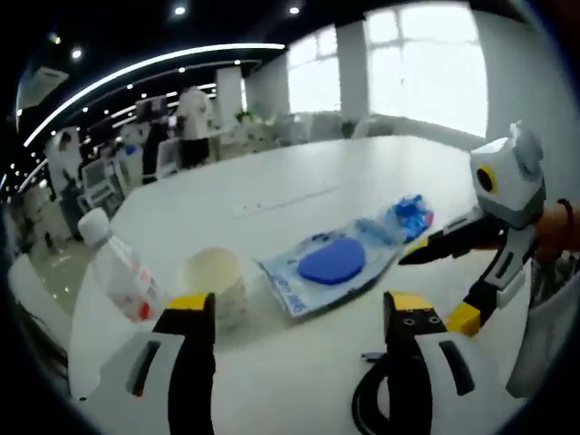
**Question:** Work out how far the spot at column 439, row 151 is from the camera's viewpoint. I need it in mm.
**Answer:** 1033

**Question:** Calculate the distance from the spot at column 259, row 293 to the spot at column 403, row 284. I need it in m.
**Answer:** 0.202

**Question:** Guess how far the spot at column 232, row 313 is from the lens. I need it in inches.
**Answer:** 7.0

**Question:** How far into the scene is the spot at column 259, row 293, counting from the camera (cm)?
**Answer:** 24.0

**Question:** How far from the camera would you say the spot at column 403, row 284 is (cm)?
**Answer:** 23.1

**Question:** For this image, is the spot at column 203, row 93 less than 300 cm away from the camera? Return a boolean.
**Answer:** true

